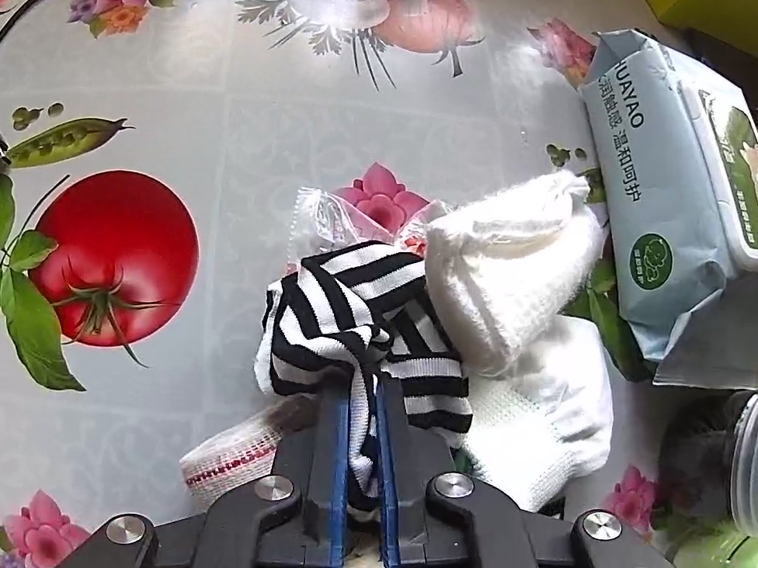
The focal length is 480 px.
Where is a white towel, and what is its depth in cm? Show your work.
Position in the image: (507, 260)
Endpoints: (491, 196), (544, 329)
Size in pixels = √((544 - 491)² + (329 - 196)²) = 143 px
True size ≈ 4.4 cm
Distance = focal length × true size / size in pixels = 480 × 4.4 / 143 = 14.8 cm
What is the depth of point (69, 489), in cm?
13.6
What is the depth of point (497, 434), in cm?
13.6
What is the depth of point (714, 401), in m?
0.177
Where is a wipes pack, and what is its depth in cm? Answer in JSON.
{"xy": [701, 239], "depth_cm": 15.5}
